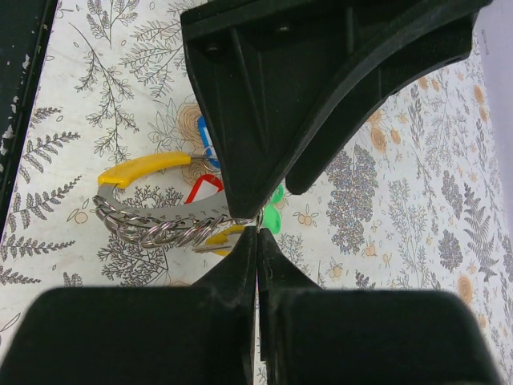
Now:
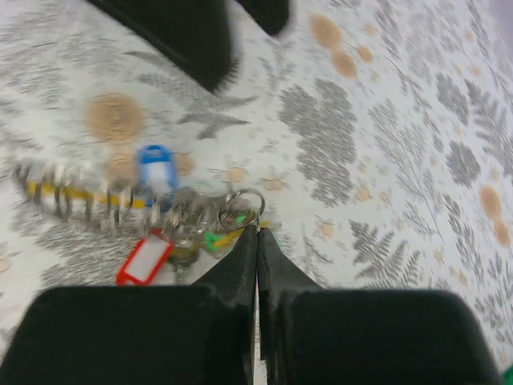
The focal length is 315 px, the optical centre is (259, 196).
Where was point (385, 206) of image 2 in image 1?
[385, 267]
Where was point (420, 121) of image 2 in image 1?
[425, 204]
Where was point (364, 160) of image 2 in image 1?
[377, 223]
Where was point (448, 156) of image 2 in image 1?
[440, 240]
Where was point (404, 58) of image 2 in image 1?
[423, 149]
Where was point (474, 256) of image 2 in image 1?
hidden
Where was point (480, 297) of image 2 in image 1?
hidden
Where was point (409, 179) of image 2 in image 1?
[407, 249]
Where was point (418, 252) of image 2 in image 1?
hidden
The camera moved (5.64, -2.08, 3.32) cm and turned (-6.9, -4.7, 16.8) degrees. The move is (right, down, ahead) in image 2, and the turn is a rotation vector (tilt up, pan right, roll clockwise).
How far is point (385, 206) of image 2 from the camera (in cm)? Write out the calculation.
In image 1: (385, 267)
Lens distortion: small
Without the rotation = (385, 267) rotated by (6.9, 4.7, -16.8) degrees = (424, 187)
Shift in x = 424 - 385 = 39 px
Pixels from centre = 424 - 259 = 165 px
Depth = (focal length * move right - pixels from centre * move ahead) / shift = (315 * 5.64 - 165 * 3.32) / 39 = (1776.6 - 547.8) / 39 = 1228.8 / 39 = 31.5 cm
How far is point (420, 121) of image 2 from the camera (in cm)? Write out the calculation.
In image 1: (425, 204)
Lens distortion: small
Without the rotation = (425, 204) rotated by (6.9, 4.7, -16.8) degrees = (451, 111)
Shift in x = 451 - 420 = 31 px
Pixels from centre = 451 - 259 = 192 px
Depth = (focal length * move right - pixels from centre * move ahead) / shift = (315 * 5.64 - 192 * 3.32) / 31 = (1776.6 - 637.44) / 31 = 1139.16 / 31 = 36.7 cm
